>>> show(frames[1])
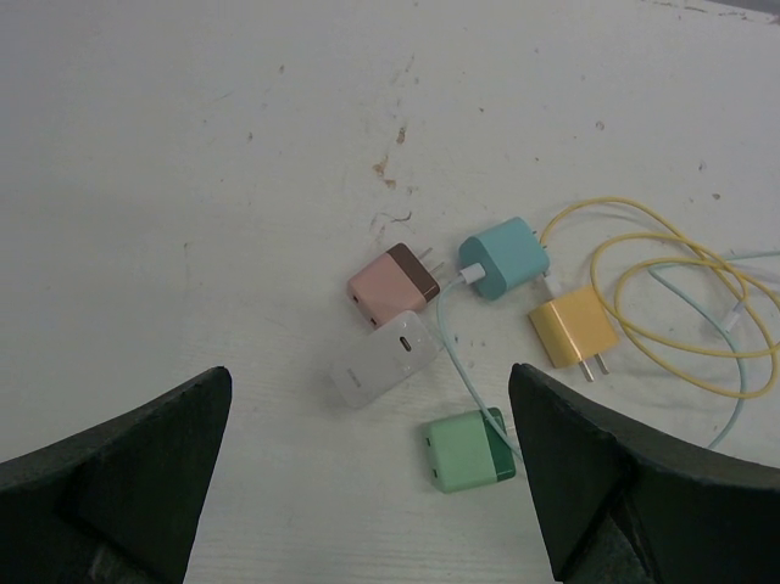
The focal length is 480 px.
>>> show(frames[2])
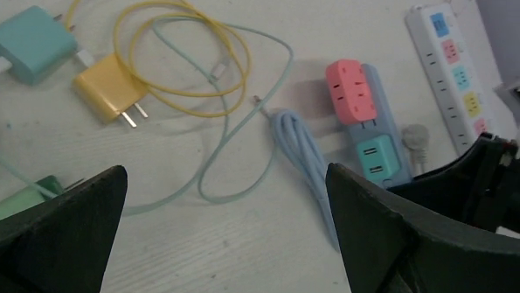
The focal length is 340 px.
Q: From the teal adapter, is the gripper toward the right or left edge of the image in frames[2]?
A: Right.
